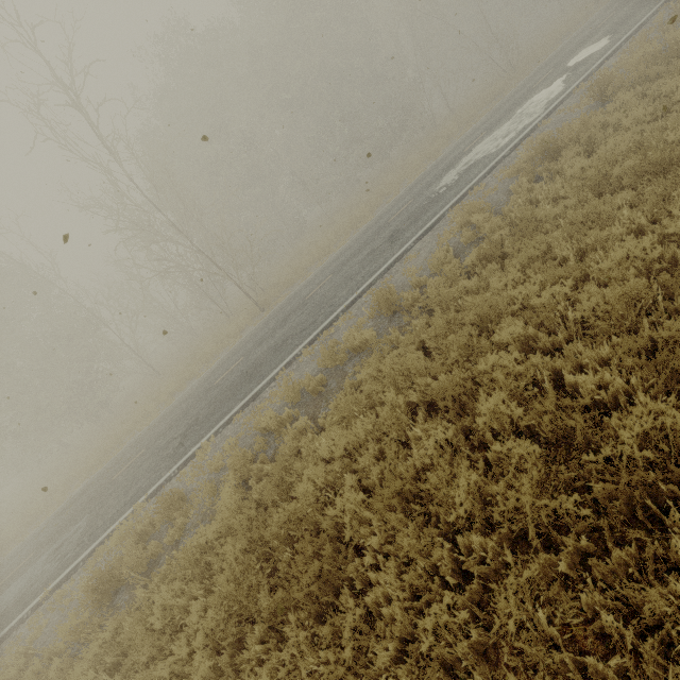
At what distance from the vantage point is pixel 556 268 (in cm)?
571

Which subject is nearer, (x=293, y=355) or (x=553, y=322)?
(x=553, y=322)

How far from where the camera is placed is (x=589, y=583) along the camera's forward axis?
2844 mm

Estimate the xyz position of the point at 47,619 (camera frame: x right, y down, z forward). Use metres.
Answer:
(-7.02, 6.72, 8.16)

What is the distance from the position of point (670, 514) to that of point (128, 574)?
866 centimetres

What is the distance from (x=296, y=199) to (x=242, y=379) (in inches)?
1169

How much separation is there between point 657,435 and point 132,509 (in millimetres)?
11549

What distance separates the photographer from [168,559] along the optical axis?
6598 mm

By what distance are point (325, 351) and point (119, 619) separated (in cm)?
627

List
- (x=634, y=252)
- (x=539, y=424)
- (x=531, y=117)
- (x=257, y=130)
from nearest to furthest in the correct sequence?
(x=539, y=424)
(x=634, y=252)
(x=531, y=117)
(x=257, y=130)

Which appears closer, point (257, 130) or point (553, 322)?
point (553, 322)

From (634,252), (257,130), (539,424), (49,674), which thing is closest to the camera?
(539,424)

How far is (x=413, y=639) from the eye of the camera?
3.24 meters

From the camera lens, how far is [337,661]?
3.54m

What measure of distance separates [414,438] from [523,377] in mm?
1670

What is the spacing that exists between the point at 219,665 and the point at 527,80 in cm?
2630

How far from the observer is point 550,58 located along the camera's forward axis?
19047 millimetres

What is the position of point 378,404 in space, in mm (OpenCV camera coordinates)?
(697, 1156, 6113)

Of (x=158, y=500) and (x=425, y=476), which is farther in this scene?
(x=158, y=500)

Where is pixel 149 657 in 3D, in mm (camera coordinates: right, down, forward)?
(-2829, 4704, 5043)

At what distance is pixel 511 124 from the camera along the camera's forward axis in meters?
13.8

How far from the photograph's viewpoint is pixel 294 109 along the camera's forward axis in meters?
28.7

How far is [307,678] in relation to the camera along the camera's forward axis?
3326 mm
